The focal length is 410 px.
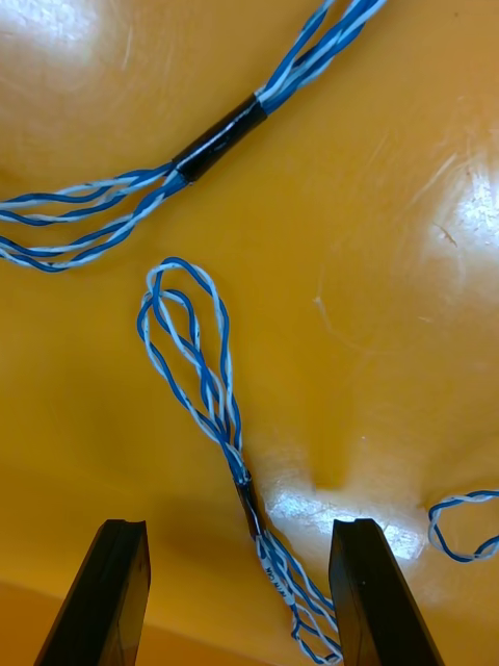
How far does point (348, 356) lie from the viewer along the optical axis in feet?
0.32

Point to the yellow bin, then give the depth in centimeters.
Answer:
(400, 259), 8.9 centimeters

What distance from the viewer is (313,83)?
7.7 centimetres

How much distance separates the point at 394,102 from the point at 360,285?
0.04 metres

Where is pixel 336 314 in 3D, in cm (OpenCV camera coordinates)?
(2.2, -0.4, 9.3)

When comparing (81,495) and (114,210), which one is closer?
(114,210)

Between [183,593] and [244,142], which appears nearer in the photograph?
[244,142]

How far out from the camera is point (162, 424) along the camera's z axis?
0.10 meters

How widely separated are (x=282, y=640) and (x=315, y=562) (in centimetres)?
3.9

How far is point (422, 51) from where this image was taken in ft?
0.24

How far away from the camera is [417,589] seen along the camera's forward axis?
0.13 metres

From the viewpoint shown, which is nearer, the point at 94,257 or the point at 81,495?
the point at 94,257

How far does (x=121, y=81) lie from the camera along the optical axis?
0.254 ft

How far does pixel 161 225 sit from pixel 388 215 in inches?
1.87

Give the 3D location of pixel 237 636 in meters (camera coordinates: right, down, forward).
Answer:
(-0.001, 0.102, 0.136)

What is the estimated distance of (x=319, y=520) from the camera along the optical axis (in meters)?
0.12

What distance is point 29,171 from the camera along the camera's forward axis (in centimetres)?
8.3

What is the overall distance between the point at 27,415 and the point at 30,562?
0.05m
